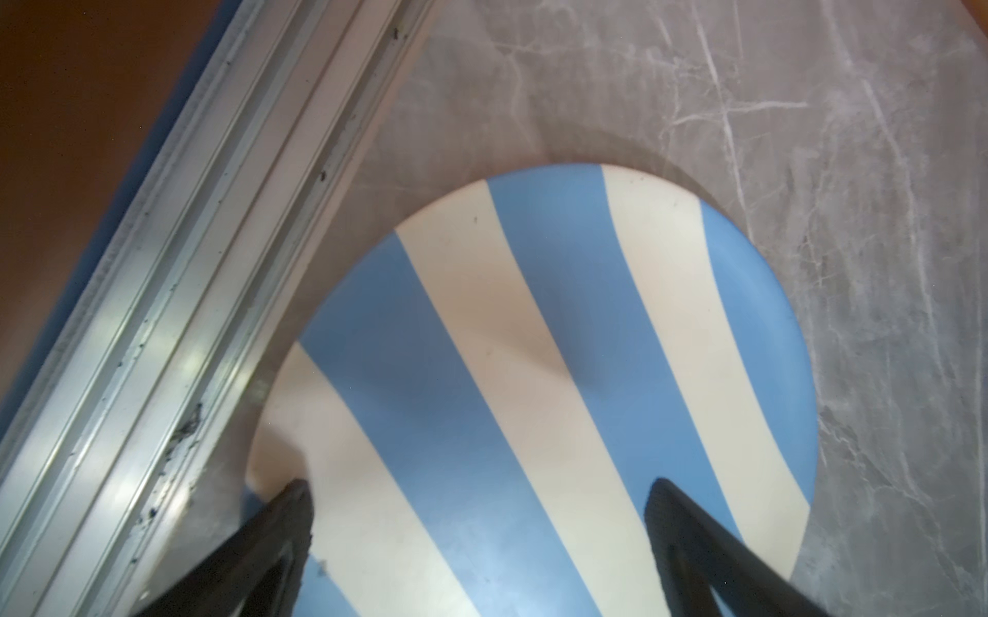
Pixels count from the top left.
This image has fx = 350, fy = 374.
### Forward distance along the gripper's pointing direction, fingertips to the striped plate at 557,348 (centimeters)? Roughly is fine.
Approximately 3 centimeters

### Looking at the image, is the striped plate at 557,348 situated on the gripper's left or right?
Right

